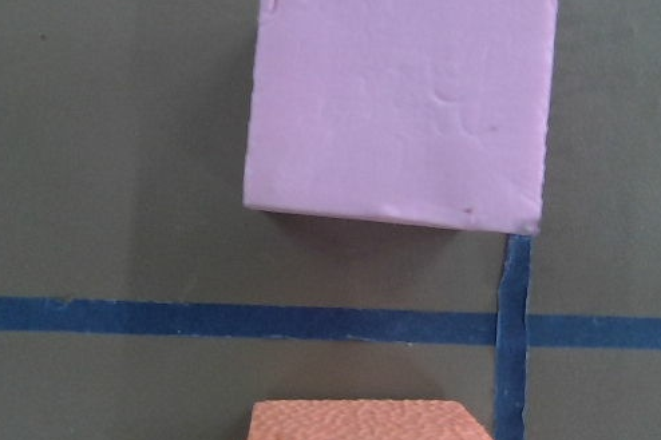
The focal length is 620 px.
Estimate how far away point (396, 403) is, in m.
0.170
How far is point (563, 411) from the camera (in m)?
0.188
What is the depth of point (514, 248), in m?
0.189
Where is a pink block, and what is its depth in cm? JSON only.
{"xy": [406, 47], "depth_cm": 12.9}
